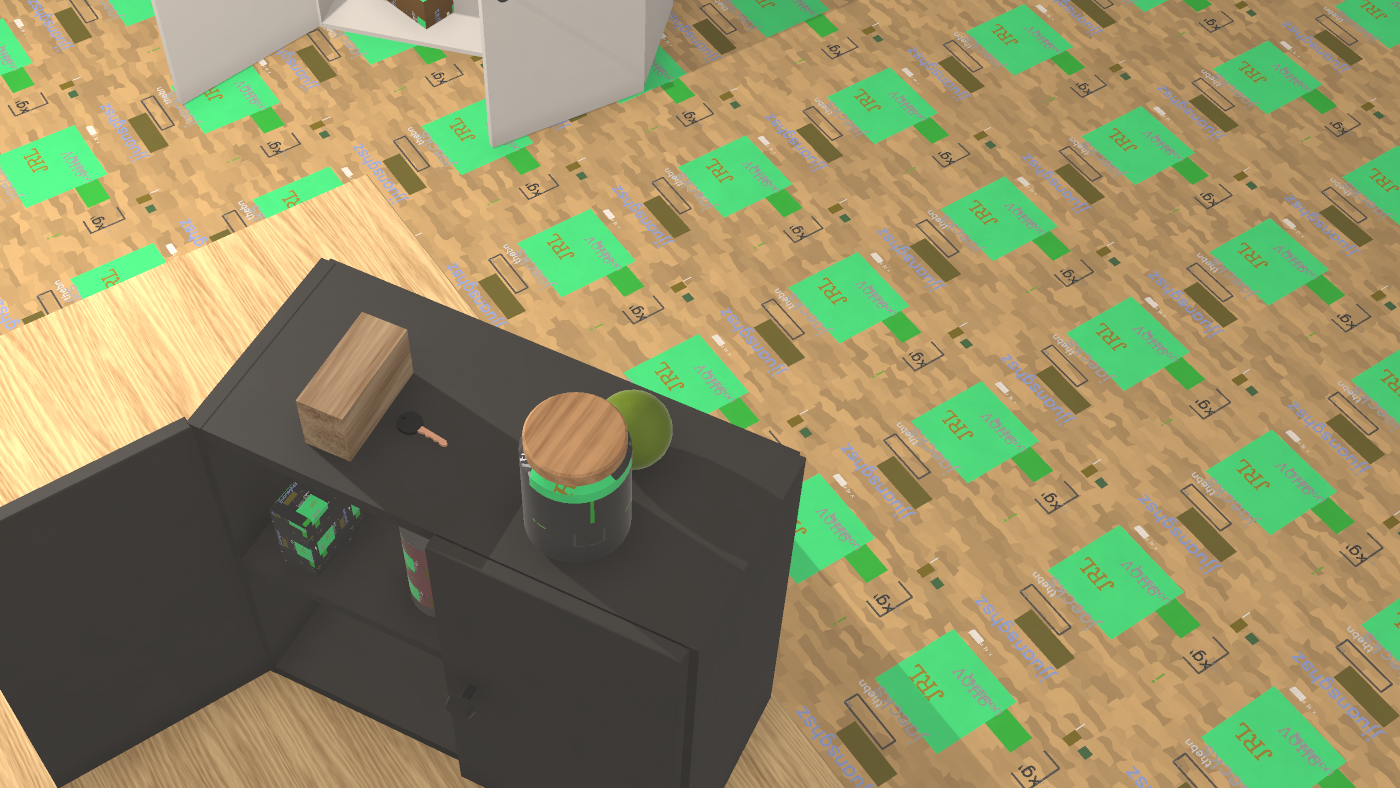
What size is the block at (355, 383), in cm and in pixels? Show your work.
Real size ≈ 12.2 cm
Edge pixels: (312, 445), (397, 326)
Apparent size = √((397 − 312)² + (445 − 326)²) = 146 px
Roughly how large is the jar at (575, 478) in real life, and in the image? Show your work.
Real size ≈ 14.2 cm
Edge pixels: (575, 392), (575, 562)
Apparent size = 562 − 392 = 170 px
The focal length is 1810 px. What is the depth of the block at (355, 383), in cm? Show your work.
Depth = focal length × real size ÷ apparent size = 1810 × 12.2 ÷ 146 = 151.2 cm
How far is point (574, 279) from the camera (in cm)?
306.8
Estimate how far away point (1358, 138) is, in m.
3.343
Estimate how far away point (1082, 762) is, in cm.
256.7
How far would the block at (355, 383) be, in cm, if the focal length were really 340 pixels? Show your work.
Depth = focal length × real size ÷ apparent size = 340 × 12.2 ÷ 146 = 28.4 cm
